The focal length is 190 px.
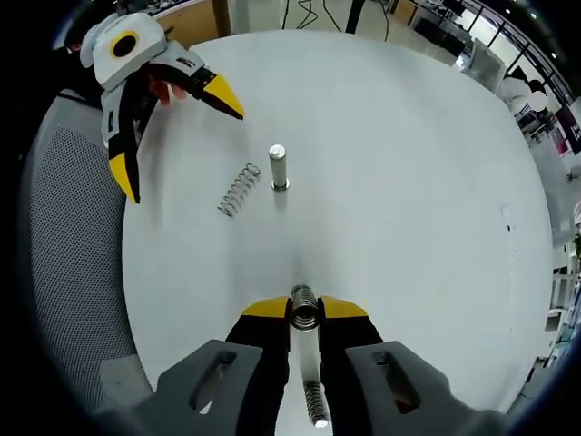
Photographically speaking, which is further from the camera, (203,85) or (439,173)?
(439,173)

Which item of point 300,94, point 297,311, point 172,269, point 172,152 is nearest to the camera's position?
point 297,311

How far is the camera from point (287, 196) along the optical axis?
175 mm

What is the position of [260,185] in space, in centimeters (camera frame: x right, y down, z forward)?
(-3.5, -2.7, 17.7)

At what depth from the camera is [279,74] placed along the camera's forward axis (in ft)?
0.741

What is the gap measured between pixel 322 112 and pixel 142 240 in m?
0.253

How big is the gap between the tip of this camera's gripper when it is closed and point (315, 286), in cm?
3.1

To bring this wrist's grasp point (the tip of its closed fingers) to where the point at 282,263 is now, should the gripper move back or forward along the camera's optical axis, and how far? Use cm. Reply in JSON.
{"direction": "forward", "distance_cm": 3.4}

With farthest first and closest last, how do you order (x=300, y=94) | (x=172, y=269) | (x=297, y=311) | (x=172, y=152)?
(x=300, y=94) > (x=172, y=152) > (x=172, y=269) > (x=297, y=311)

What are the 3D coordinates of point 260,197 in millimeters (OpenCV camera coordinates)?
(-35, -16, 174)

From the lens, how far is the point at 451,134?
217mm

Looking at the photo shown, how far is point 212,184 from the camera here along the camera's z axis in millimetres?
176

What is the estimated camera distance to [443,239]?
17.0cm

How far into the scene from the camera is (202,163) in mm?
182

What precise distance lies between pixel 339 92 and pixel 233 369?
0.945 ft

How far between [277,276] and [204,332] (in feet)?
0.299

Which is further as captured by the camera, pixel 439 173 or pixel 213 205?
pixel 439 173

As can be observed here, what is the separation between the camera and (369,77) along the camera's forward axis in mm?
236

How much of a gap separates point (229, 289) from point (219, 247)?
1.51 inches

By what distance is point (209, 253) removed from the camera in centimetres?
15.8

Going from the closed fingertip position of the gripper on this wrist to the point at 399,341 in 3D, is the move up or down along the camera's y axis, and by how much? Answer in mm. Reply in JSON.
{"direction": "down", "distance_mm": 64}

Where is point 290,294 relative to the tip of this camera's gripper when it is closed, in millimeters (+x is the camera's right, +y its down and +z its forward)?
(-10, 6, 27)

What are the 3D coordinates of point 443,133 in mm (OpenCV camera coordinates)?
(227, -128, 215)

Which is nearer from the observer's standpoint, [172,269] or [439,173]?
[172,269]

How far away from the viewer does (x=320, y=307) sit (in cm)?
10.2

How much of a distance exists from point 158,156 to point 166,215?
0.083 m

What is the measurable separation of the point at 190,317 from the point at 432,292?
245 mm
